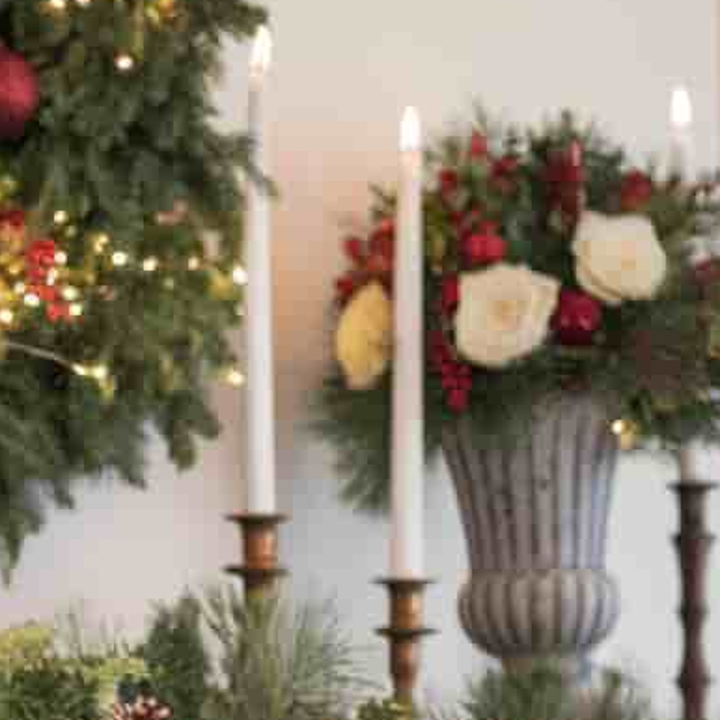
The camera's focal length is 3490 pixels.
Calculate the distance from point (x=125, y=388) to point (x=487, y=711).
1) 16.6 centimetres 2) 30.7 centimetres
2

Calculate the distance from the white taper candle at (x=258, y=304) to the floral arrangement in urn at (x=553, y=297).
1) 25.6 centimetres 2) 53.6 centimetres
1

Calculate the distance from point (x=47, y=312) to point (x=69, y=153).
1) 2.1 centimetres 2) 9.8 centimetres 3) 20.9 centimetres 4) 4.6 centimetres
2

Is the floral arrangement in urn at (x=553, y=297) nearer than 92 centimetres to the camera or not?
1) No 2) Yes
1

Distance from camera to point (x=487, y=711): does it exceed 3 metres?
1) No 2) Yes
1

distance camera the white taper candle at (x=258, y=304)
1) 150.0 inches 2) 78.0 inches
2

